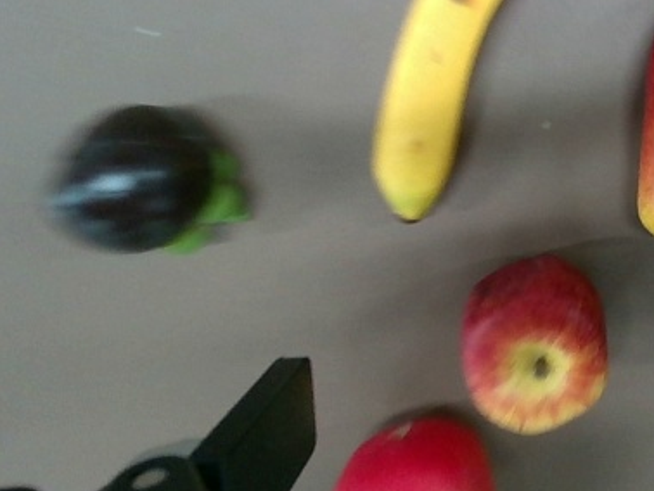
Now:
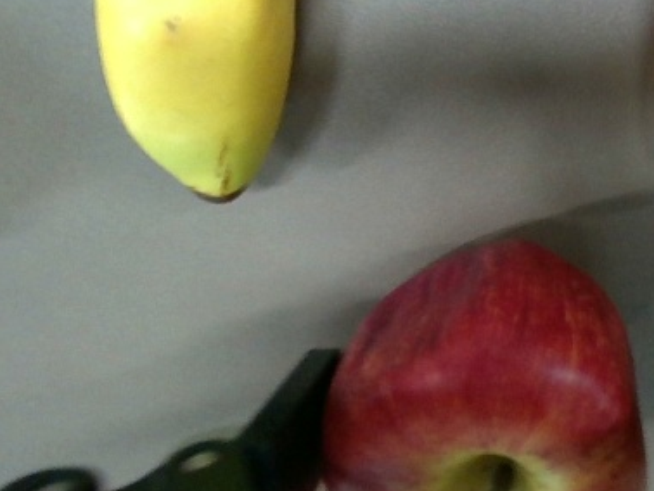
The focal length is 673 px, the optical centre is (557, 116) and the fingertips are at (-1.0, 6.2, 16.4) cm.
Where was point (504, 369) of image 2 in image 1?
[548, 308]
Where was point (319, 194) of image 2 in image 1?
[451, 224]
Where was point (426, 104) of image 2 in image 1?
[512, 184]
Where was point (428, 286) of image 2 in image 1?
[509, 273]
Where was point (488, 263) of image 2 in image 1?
[540, 265]
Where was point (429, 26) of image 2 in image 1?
[518, 145]
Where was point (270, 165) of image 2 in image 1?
[433, 206]
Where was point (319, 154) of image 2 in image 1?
[455, 203]
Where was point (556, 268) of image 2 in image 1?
[571, 270]
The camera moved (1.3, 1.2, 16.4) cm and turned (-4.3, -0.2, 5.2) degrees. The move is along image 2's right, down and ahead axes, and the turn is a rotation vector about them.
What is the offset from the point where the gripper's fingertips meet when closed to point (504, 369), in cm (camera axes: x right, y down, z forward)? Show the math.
Same point in image 1: (548, 308)
Lens distortion: small
Corrected for the turn = (548, 308) rotated by (4.3, 0.2, -5.2) degrees = (565, 254)
Parallax in y = 254 − 369 = -115 px
Pixels from centre = 254 − 116 = 138 px
Depth = (focal length × move down − pixels from centre × move ahead) ÷ parallax = (673 × 1.2 − 138 × 16.4) ÷ (-115) = (807.6 − 2263.2) ÷ (-115) = -1455.6 ÷ (-115) = 12.7 cm
Right of the camera = (x − centre x) × depth ÷ focal length = (504 − 557) × 12.7 ÷ 673 = -1.0 cm
Down from the camera = (y − centre y) × depth ÷ focal length = (369 − 116) × 12.7 ÷ 673 = 4.8 cm
From the fingertips = (right, down, depth) − fingertips = (-1.0, 4.8, 12.7) − (-1.0, 6.2, 16.4) = (0.0, -1.4, -3.7) cm
Would the fingertips close on that exact spot? maybe
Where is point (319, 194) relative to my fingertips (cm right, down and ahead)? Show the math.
Same point in image 1: (451, 224)
Lens distortion: small
Corrected for the turn = (451, 224) rotated by (4.3, 0.2, -5.2) degrees = (462, 182)
Parallax in x = 462 − 319 = 143 px
Pixels from centre = 462 − 557 = -95 px
Depth = (focal length × move right − pixels from centre × move ahead) ÷ parallax = (673 × 1.3 − (-95) × 16.4) ÷ 143 = (874.9 − (-1558)) ÷ 143 = 2432.9 ÷ 143 = 17.0 cm
Right of the camera = (x − centre x) × depth ÷ focal length = (319 − 557) × 17.0 ÷ 673 = -6.0 cm
Down from the camera = (y − centre y) × depth ÷ focal length = (194 − 116) × 17.0 ÷ 673 = 2.0 cm
From the fingertips = (right, down, depth) − fingertips = (-6.0, 2.0, 17.0) − (-1.0, 6.2, 16.4) = (-5.0, -4.2, 0.6) cm
Would the fingertips close on that exact spot? no
